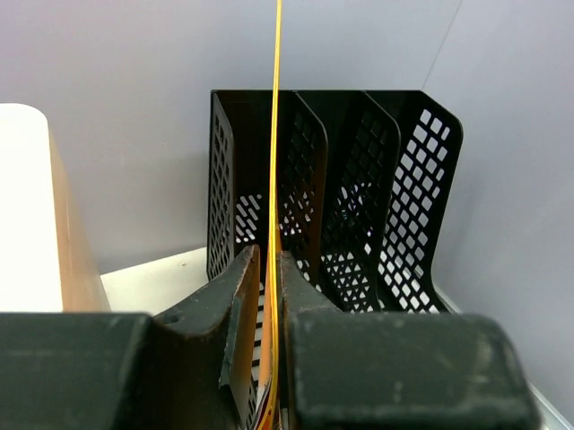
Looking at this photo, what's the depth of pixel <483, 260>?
Its depth is about 52.2cm.

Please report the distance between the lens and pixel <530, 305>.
47.6cm from the camera.

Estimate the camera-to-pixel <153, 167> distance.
42.1cm.

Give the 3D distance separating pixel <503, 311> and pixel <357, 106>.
Estimated: 37.7cm.

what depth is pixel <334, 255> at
I'd say 56.7cm.

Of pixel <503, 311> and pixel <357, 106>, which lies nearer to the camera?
Pretty sure it's pixel <357, 106>.

